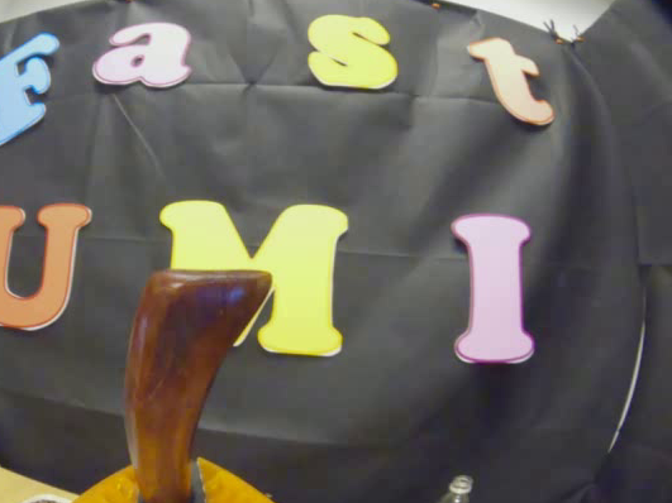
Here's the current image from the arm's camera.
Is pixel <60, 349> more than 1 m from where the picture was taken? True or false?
false
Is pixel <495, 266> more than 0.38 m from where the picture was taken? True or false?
true
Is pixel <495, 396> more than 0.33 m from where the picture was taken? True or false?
true
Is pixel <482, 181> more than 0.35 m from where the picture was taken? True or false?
true
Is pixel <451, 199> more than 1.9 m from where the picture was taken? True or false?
false
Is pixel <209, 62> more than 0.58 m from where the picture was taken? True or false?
true
